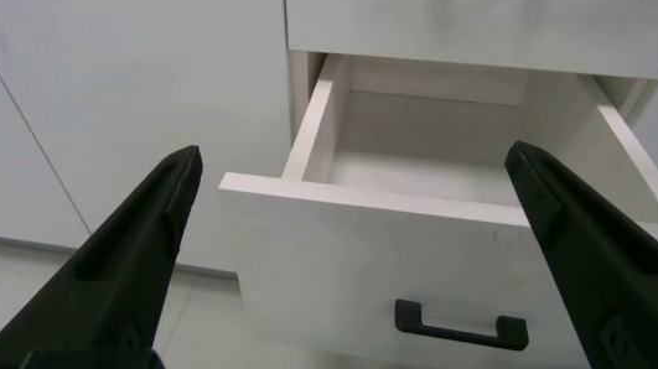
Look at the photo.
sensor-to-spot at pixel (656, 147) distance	17.5 in.
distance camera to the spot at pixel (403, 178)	21.2 in.
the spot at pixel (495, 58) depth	15.9 in.
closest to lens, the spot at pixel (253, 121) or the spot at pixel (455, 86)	The spot at pixel (253, 121).
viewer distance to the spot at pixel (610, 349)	3.3 in.
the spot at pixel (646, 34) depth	14.6 in.
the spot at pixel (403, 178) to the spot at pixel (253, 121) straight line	8.1 in.
